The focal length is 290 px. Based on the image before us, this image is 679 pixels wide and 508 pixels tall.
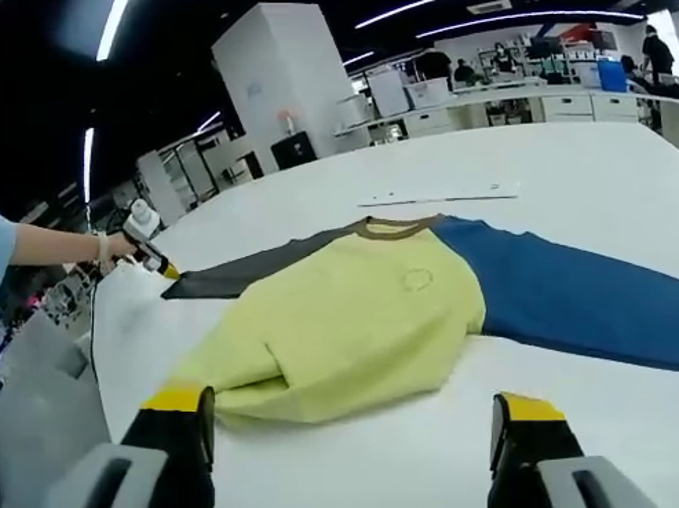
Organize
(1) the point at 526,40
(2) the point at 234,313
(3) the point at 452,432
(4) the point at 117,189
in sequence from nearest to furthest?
(3) the point at 452,432
(2) the point at 234,313
(1) the point at 526,40
(4) the point at 117,189

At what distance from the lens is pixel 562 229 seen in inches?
10.35

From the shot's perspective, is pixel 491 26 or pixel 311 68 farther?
pixel 491 26

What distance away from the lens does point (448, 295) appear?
24.9 centimetres

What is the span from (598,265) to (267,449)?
0.335 meters

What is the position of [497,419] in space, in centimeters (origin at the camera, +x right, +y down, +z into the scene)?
(5.7, 6.0, 8.2)

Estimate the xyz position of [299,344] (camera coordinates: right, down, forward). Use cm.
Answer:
(-3.6, 8.2, 25.1)

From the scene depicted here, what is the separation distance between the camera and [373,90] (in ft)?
7.180

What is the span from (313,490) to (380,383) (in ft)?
0.305

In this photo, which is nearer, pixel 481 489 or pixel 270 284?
pixel 481 489

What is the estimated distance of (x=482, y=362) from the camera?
185 millimetres

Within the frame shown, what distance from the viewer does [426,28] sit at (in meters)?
4.247

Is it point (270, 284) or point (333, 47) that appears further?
point (333, 47)

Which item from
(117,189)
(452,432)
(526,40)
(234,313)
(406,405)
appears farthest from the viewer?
(117,189)

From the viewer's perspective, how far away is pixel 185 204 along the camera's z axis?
559.3 centimetres

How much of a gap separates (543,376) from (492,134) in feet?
2.519

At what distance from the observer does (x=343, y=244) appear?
1.372 ft

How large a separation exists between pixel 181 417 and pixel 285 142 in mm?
2881

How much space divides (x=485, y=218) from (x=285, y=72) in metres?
2.812

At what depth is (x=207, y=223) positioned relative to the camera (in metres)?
1.065

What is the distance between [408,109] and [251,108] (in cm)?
180.7

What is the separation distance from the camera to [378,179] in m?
0.663

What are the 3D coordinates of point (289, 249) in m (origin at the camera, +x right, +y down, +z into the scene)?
(-0.085, -0.007, 0.495)
